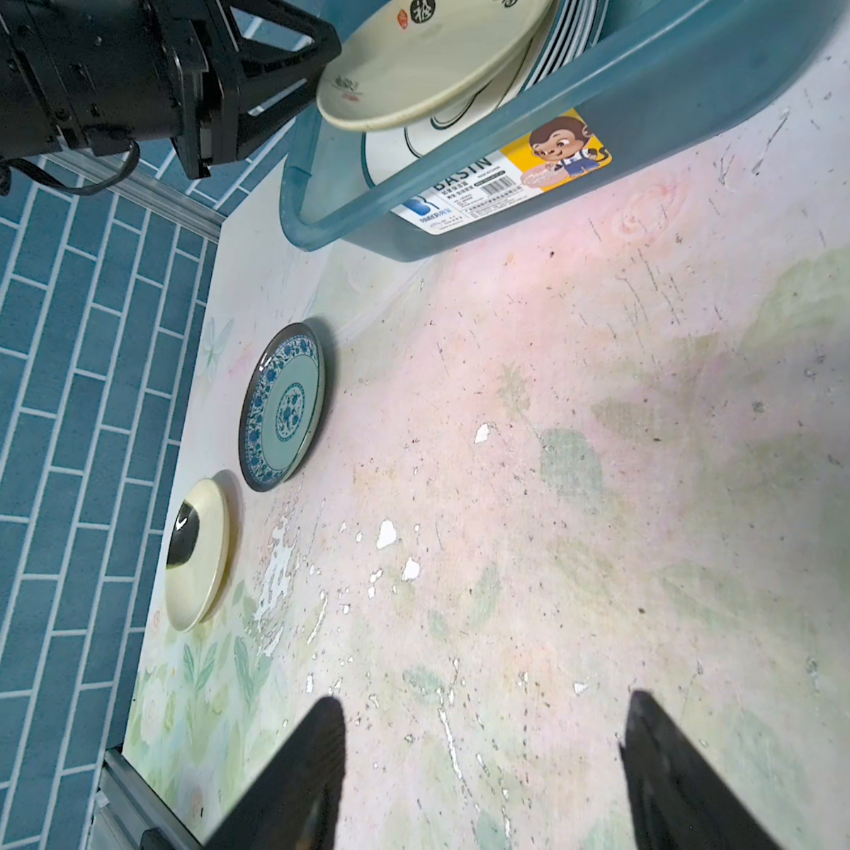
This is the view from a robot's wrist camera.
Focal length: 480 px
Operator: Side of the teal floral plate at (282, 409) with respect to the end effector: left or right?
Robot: left
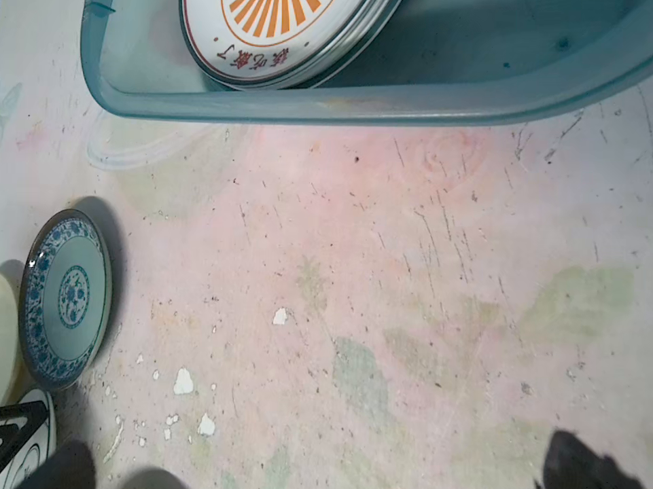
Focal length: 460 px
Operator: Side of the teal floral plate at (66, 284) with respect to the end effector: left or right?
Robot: left
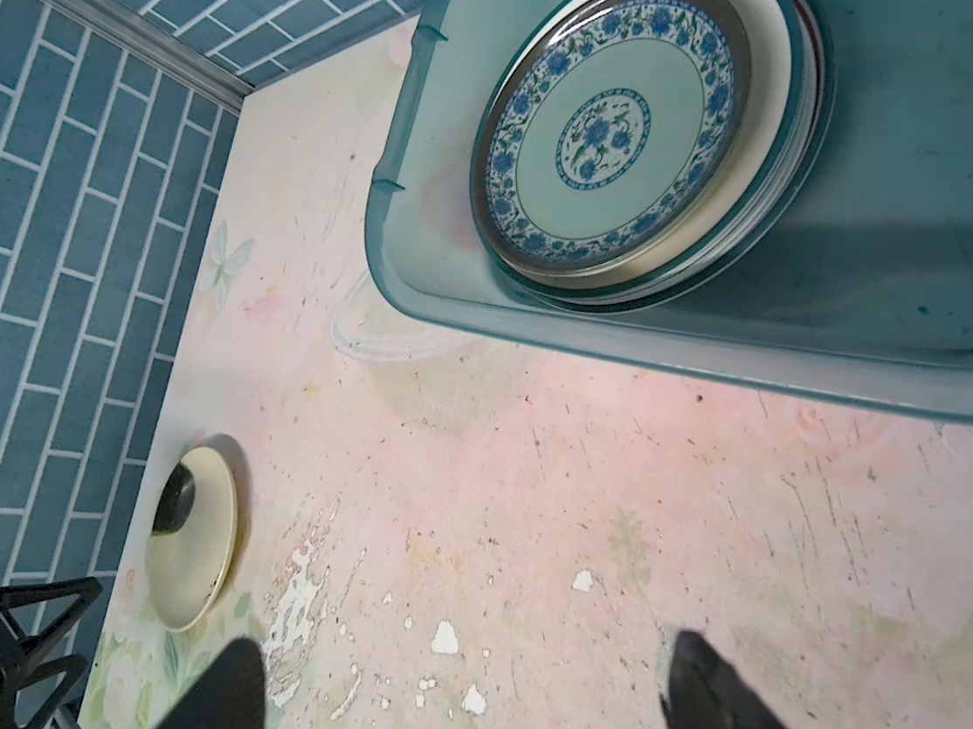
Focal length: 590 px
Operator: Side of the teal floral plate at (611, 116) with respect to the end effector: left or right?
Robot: right
